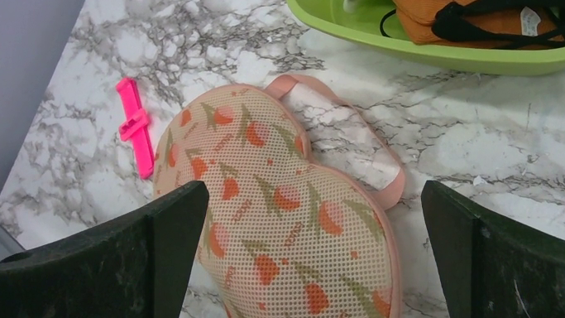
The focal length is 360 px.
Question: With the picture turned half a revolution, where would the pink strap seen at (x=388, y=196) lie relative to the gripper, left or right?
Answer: left

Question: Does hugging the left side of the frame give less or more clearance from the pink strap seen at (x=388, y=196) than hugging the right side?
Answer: more

